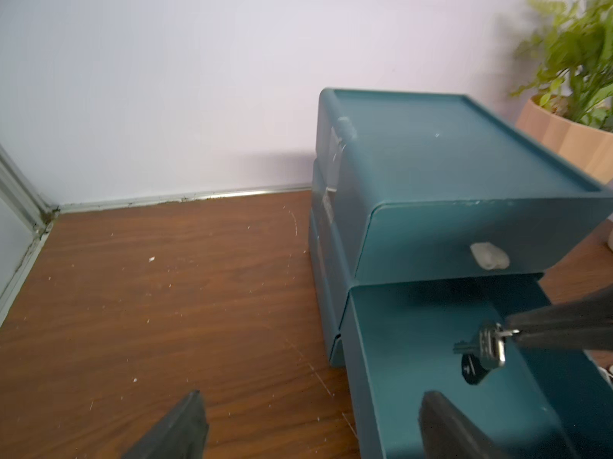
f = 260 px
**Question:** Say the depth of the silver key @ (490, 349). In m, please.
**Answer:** 0.13

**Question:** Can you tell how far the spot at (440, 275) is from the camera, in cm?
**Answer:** 21

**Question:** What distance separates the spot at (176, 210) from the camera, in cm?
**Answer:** 49

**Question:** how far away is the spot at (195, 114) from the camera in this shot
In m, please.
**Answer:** 0.46

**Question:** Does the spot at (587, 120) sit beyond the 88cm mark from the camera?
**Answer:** nope

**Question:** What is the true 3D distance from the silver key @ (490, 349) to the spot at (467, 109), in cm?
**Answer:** 26

